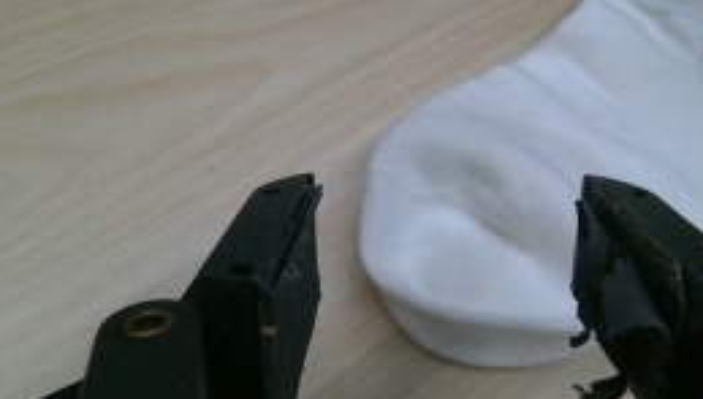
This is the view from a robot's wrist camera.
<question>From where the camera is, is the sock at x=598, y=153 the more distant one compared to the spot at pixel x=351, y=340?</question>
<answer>yes</answer>
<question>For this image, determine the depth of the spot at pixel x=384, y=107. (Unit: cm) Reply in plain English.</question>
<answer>The spot at pixel x=384, y=107 has a depth from the camera of 17.7 cm.</answer>
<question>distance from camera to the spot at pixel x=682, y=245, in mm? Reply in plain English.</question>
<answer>Seen from the camera, the spot at pixel x=682, y=245 lies at a depth of 72 mm.</answer>
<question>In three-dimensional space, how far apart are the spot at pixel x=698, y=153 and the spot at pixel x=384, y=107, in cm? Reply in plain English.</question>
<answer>Taking depth into account, the spot at pixel x=698, y=153 and the spot at pixel x=384, y=107 are 10.0 cm apart.</answer>
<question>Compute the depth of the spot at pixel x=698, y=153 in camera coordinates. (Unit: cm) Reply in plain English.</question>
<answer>The estimated depth of the spot at pixel x=698, y=153 from the camera is 17.5 cm.</answer>
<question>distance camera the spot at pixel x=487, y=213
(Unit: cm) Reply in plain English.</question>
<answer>From the lens, the spot at pixel x=487, y=213 is about 13.7 cm away.</answer>
